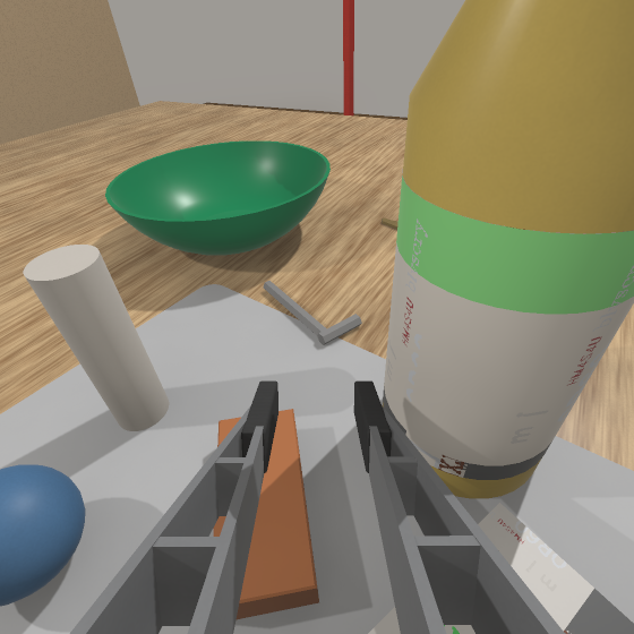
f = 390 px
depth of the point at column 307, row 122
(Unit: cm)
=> About 63.2 cm.
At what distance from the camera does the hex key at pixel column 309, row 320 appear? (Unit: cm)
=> About 23.4 cm.
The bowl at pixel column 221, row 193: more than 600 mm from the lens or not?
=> No.
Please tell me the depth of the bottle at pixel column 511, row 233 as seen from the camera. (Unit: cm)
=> About 8.5 cm.
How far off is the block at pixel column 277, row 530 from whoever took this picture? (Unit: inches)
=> Close to 5.3 in.
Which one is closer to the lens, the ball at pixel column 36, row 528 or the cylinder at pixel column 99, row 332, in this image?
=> The ball is nearer the lens.
